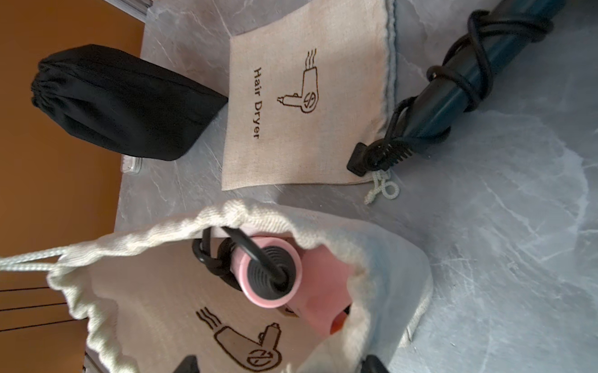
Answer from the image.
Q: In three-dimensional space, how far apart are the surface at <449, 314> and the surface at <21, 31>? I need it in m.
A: 0.807 meters
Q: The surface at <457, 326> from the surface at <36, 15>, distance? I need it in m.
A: 0.827 meters
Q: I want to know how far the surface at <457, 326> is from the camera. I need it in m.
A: 0.241 meters
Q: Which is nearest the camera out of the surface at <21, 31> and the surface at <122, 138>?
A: the surface at <122, 138>
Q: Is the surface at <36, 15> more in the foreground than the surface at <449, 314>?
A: no
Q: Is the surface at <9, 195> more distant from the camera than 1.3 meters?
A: no
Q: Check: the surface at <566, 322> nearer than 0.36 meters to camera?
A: yes
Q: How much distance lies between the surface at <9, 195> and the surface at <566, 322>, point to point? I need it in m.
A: 0.801 meters
